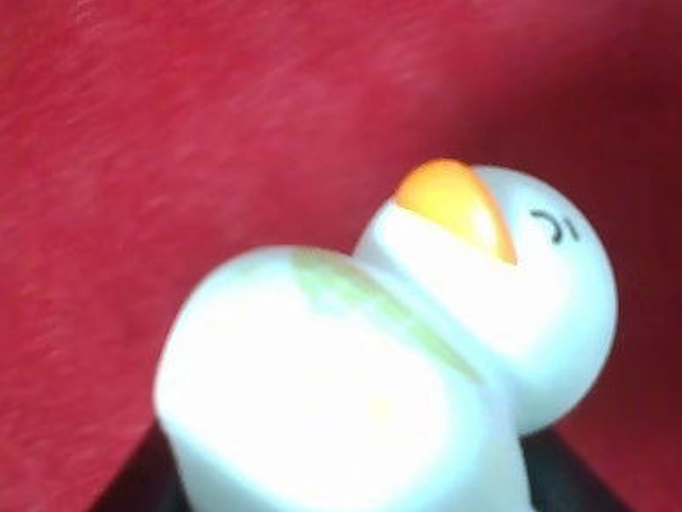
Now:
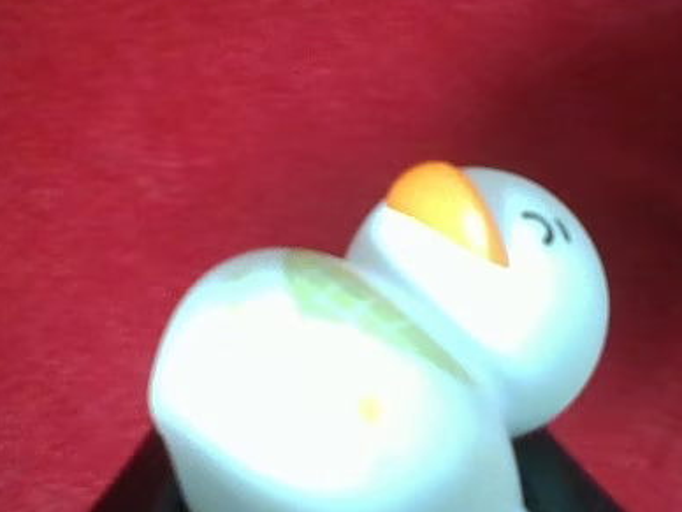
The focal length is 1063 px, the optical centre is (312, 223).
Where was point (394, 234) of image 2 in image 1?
moved
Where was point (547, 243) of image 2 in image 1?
moved
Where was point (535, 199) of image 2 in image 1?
moved
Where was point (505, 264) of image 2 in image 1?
moved
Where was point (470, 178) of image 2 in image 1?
moved
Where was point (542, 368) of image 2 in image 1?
moved
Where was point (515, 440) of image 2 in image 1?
on the gripper
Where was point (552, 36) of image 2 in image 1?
out of view
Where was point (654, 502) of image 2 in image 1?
out of view
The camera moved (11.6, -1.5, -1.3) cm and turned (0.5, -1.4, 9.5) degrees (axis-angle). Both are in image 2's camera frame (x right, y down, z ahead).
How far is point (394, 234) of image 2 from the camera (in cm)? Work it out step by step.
In image 1: it moved, so can't triangulate
Estimated depth ≈ 10.6 cm
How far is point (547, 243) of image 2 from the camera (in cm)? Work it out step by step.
In image 1: it moved, so can't triangulate
Estimated depth ≈ 10.5 cm
